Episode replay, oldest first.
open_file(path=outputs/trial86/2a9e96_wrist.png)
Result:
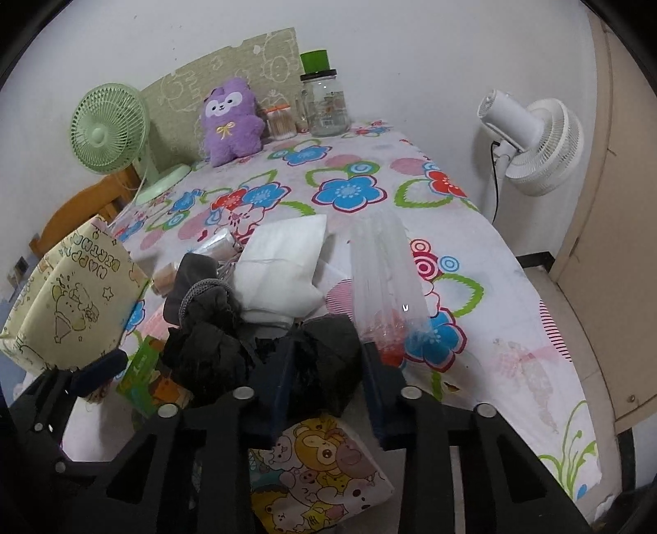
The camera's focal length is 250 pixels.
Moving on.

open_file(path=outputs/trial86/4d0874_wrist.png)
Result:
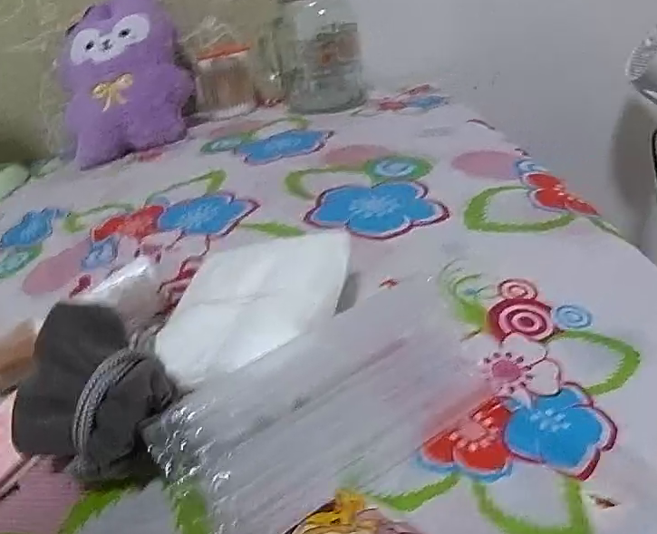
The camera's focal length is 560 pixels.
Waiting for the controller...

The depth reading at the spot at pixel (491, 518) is 139 mm.
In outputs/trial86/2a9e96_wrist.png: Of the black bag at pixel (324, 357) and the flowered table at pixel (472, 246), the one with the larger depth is the flowered table.
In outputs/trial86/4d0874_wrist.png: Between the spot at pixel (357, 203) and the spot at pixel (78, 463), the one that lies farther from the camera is the spot at pixel (357, 203).
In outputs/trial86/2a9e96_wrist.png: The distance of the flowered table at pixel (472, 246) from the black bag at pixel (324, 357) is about 156 mm.
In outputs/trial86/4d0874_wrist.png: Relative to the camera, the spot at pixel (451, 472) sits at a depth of 156 mm.
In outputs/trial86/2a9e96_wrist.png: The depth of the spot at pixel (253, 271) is 172 mm.
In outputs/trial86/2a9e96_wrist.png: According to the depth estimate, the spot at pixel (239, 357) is 111 mm from the camera.
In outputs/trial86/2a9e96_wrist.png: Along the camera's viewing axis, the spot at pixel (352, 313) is 163 mm out.
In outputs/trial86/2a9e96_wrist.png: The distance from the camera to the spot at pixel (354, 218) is 236 mm.
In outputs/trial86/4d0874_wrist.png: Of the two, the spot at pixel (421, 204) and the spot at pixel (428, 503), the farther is the spot at pixel (421, 204).
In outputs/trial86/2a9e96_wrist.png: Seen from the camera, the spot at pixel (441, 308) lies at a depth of 151 mm.
